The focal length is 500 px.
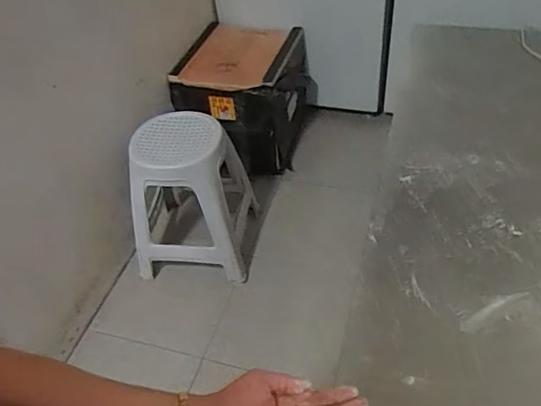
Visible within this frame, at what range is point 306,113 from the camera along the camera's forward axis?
213.6 cm

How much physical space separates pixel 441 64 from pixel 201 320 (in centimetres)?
102.3

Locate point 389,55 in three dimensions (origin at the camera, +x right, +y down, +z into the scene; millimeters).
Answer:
(482, -599, 2051)

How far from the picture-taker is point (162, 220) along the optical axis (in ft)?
5.934

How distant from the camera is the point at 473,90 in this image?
1.084 meters

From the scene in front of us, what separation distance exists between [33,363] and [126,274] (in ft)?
4.175

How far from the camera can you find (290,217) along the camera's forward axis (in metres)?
1.670

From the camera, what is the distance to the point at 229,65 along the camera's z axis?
1791 millimetres

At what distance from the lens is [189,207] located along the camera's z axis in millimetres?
1803

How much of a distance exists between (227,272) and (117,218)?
0.392m

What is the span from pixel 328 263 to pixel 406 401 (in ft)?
3.438

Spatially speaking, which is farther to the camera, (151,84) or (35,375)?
(151,84)

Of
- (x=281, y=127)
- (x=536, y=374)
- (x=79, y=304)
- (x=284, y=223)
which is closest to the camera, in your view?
(x=536, y=374)

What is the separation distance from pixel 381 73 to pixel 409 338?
164.6 centimetres

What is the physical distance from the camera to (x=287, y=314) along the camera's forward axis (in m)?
1.580

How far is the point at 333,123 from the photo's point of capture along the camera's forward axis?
2.129m

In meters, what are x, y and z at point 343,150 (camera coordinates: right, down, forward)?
(0.306, -0.219, 2.114)

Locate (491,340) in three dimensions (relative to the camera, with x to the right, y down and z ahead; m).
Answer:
(0.259, 0.162, 0.592)

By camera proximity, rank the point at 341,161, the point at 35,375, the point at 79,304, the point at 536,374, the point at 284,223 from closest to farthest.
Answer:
1. the point at 35,375
2. the point at 536,374
3. the point at 79,304
4. the point at 284,223
5. the point at 341,161

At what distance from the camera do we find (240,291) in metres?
1.608

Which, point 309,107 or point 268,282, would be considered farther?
point 309,107

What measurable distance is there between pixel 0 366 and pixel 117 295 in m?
1.255

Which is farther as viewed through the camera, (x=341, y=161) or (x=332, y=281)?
(x=341, y=161)
